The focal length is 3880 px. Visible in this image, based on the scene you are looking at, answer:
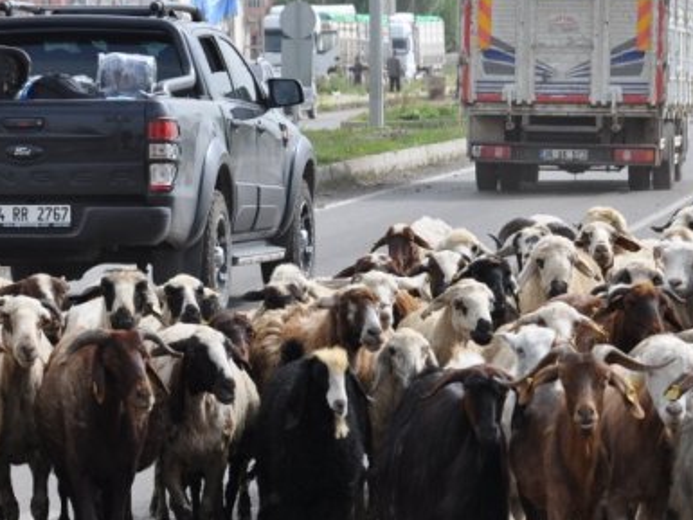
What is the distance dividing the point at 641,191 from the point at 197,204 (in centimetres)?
2567

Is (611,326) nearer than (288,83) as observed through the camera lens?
Yes

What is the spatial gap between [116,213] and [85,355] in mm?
10454

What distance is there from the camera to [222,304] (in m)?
21.5

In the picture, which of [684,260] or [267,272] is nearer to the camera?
[684,260]

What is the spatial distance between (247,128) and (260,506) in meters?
12.4

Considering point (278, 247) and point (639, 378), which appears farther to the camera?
point (278, 247)

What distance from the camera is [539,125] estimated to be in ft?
170

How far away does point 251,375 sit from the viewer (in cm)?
1801

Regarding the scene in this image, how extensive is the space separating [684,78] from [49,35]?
2846cm

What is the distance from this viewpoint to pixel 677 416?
1423 centimetres

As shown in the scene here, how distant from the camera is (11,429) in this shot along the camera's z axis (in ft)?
53.1

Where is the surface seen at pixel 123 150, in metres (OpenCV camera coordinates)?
(-1.49, -0.73, 25.85)

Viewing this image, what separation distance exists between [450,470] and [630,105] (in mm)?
36450

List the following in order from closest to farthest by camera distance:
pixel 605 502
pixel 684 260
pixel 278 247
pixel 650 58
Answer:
pixel 605 502 < pixel 684 260 < pixel 278 247 < pixel 650 58

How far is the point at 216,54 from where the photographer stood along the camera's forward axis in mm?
29262

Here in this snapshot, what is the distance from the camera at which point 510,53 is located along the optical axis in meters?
51.6

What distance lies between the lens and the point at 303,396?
52.0 feet

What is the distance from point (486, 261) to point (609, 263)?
274cm

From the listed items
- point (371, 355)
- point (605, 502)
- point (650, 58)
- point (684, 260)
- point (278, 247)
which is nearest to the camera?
point (605, 502)

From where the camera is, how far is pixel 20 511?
60.7 feet

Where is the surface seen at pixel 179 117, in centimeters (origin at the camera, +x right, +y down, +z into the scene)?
(-112, -95, 2597)

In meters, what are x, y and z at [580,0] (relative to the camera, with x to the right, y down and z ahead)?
(3.08, -3.42, 51.27)
